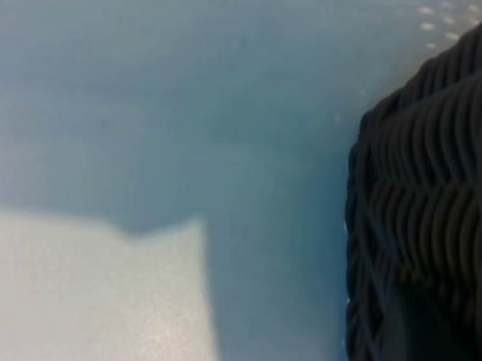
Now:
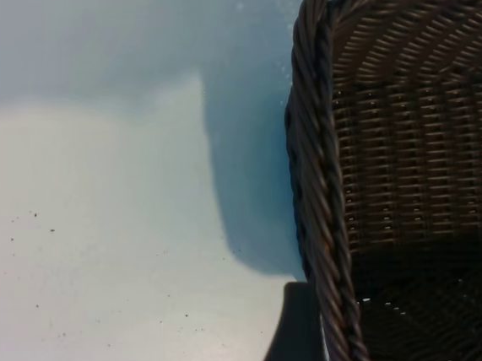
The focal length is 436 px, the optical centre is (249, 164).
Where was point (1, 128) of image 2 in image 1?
out of view
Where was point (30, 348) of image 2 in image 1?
out of view
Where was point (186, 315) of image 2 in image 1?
out of view
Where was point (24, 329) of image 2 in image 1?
out of view
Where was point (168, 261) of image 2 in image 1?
out of view
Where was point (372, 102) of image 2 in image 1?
out of view
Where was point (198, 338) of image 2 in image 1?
out of view
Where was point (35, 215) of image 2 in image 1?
out of view
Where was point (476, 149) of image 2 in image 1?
out of view
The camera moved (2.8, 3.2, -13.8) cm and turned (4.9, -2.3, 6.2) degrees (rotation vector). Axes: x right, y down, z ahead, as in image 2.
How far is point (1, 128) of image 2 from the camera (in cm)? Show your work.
In image 1: out of view, so can't triangulate
Depth ≈ 22.8 cm
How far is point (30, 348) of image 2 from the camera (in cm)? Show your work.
In image 1: out of view, so can't triangulate
Depth ≈ 23.0 cm
